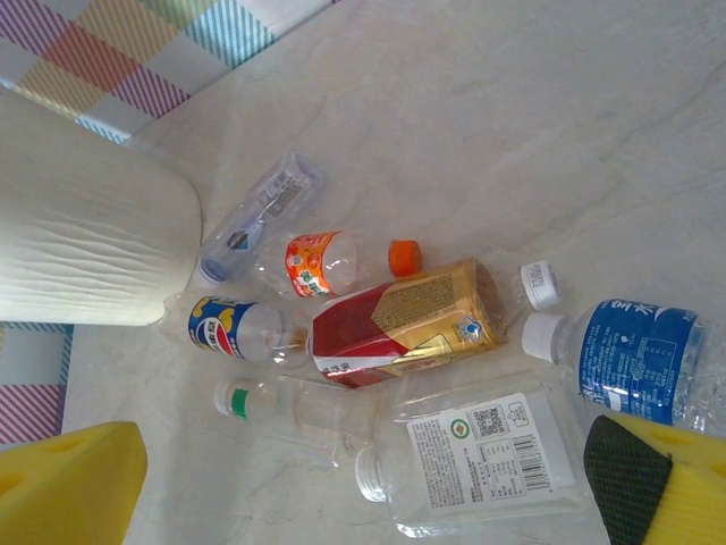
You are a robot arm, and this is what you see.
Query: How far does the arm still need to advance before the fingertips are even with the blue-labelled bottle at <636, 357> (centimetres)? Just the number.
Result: 12.0
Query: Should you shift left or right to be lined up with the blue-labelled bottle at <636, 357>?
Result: right
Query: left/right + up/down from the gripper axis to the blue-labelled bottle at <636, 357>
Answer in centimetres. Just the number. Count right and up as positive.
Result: 14.3, -6.8
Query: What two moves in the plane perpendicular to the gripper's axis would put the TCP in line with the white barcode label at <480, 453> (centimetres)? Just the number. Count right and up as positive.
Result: 7.4, -15.0
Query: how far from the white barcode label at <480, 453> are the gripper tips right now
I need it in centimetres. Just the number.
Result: 21.3
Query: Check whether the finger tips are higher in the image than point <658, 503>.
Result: yes
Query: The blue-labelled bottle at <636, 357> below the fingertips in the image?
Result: no
